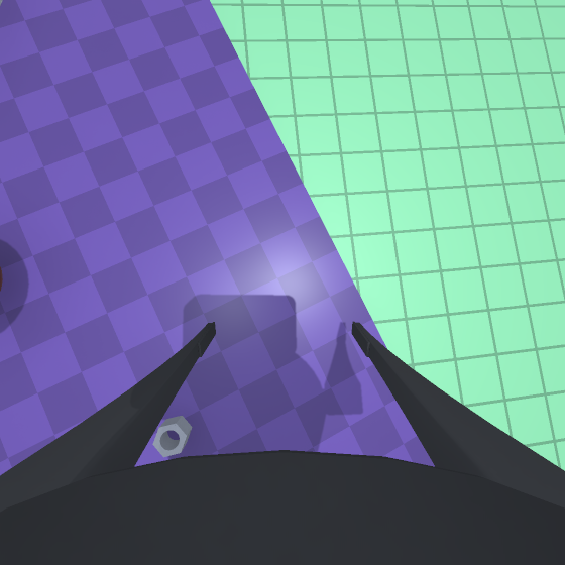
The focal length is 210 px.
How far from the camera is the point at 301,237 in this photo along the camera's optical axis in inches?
5.47

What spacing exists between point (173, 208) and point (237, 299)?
0.073m

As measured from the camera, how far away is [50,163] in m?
0.133

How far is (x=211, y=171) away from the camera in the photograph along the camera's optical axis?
5.48 inches

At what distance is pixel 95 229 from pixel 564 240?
1.082 feet

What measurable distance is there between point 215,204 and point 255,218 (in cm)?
2.8

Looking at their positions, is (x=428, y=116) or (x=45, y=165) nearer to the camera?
(x=45, y=165)

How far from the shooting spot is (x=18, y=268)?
0.413 feet

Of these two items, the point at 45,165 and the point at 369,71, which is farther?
the point at 369,71

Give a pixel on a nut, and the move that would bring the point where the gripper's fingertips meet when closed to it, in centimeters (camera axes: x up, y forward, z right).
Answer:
[168,443], offset (-6.7, -0.1, -6.6)

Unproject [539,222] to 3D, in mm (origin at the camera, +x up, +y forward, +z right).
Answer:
(45, 154, 191)

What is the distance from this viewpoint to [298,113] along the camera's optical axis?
0.490 ft

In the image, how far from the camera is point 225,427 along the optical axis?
12.5cm

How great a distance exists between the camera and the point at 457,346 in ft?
0.462

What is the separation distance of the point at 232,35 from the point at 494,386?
311mm

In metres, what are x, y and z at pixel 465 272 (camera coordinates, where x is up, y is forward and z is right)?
(0.007, 0.146, 0.130)

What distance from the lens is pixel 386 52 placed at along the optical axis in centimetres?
15.9
